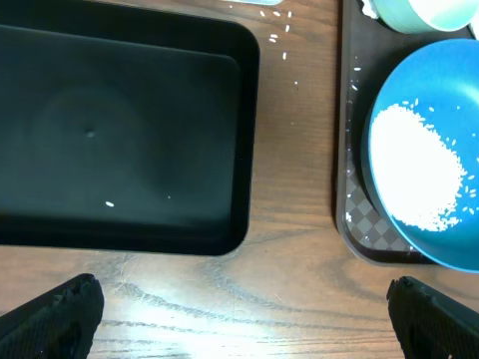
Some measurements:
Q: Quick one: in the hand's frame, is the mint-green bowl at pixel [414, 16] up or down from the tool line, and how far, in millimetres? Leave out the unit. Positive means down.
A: -77
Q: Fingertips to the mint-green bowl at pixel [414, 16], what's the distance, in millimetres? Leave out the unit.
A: 285
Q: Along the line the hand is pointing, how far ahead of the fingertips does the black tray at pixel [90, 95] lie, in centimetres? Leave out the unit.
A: 20.2
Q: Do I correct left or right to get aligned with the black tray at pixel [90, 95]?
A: left
